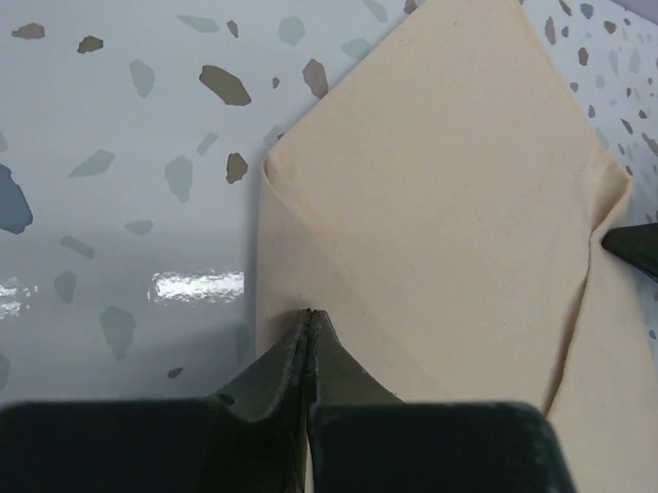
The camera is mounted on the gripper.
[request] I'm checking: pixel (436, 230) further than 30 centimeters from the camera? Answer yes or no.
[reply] No.
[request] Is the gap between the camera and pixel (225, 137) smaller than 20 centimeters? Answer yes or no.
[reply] Yes.
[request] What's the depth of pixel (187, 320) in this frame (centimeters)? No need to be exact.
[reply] 14
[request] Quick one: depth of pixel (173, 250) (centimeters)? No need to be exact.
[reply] 14
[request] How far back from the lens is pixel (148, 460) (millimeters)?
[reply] 31
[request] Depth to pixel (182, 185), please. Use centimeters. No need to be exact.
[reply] 15
